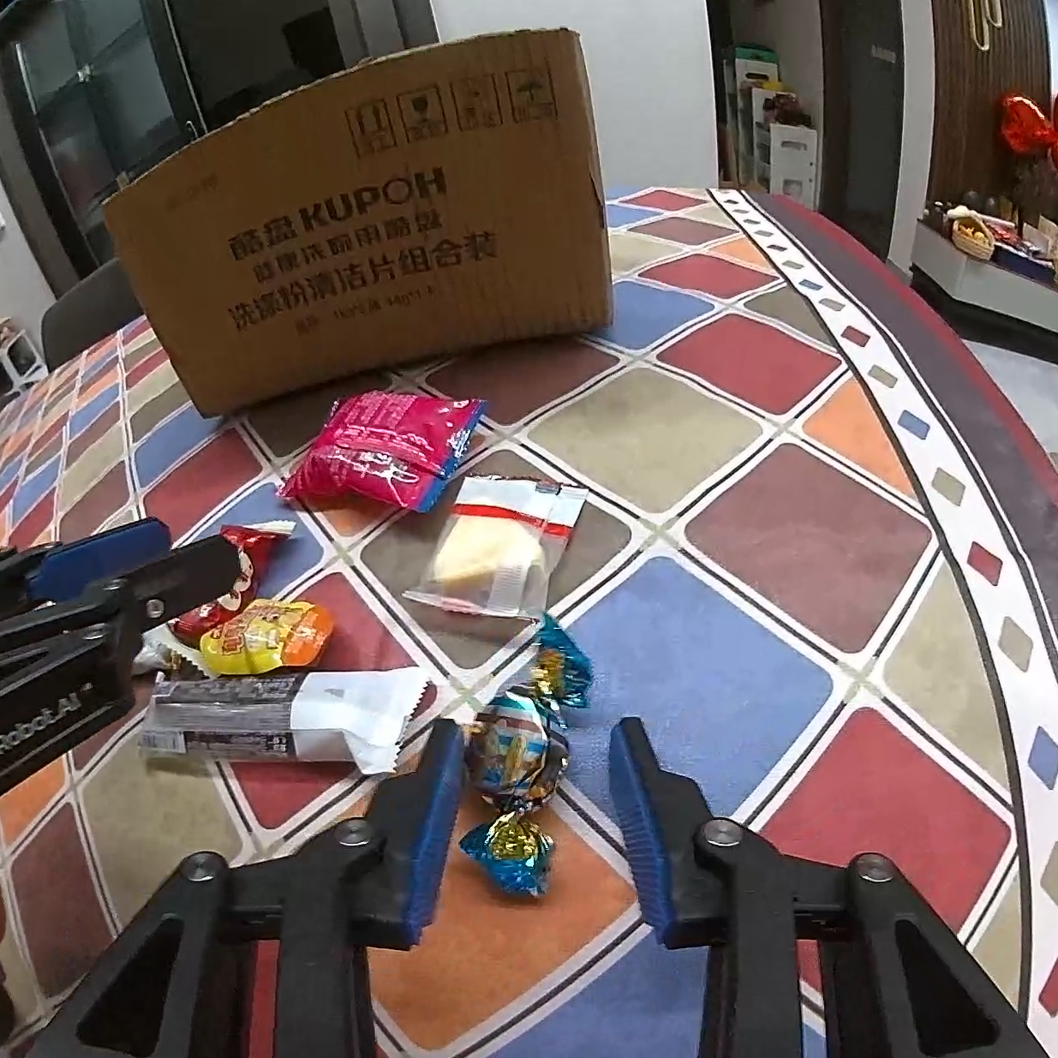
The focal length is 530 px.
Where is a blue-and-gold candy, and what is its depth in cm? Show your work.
Position in the image: (517, 740)
Opposite edges: (466, 740), (567, 762)
Apparent size = √((567 - 466)² + (762 - 740)²) = 103 px
Real size ≈ 2.3 cm
Depth = focal length × real size / apparent size = 530 × 2.3 / 103 = 11.8 cm
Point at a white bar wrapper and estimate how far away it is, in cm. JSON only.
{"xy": [316, 717], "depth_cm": 12.4}
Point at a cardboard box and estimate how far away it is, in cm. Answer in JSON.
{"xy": [416, 202], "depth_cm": 16.7}
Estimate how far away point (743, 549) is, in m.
0.152
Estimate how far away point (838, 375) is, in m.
0.196
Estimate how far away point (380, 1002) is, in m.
0.094
